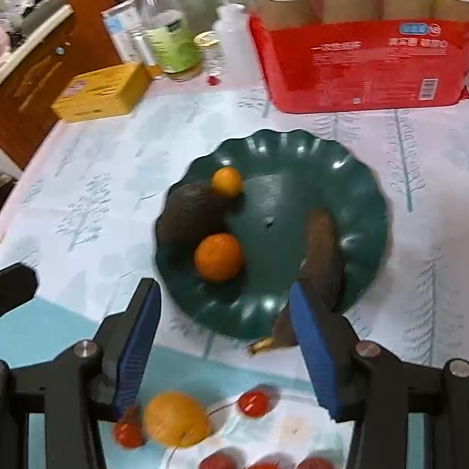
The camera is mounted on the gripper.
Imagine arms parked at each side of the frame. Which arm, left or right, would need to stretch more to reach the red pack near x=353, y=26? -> left
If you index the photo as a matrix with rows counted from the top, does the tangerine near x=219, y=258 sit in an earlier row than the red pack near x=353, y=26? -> no
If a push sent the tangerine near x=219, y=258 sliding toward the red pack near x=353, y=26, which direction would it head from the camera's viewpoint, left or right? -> right
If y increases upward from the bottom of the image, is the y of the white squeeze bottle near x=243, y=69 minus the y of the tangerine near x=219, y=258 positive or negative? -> positive
